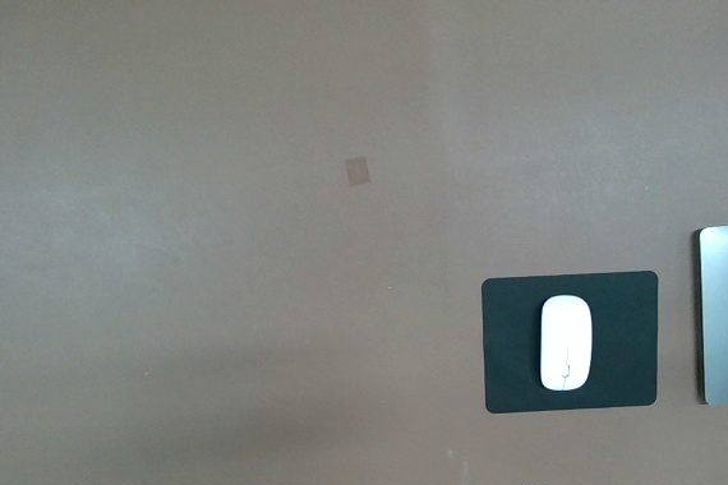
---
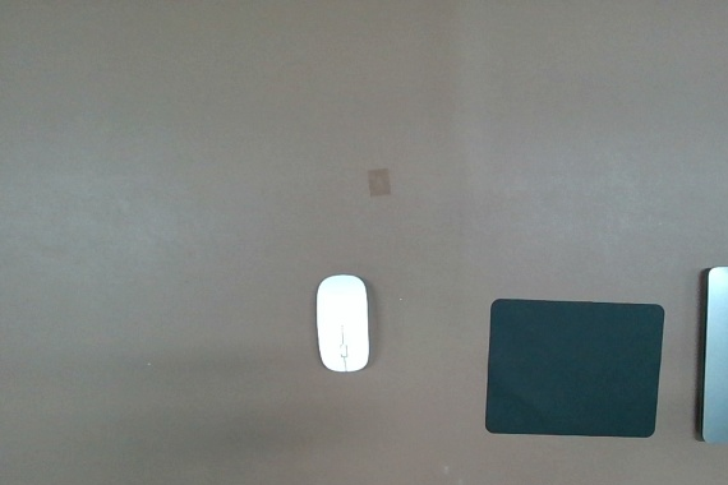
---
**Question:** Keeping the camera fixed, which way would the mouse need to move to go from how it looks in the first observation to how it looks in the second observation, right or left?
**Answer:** left

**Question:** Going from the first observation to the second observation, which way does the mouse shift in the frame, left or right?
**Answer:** left

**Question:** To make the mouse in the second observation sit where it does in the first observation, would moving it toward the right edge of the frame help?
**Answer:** yes

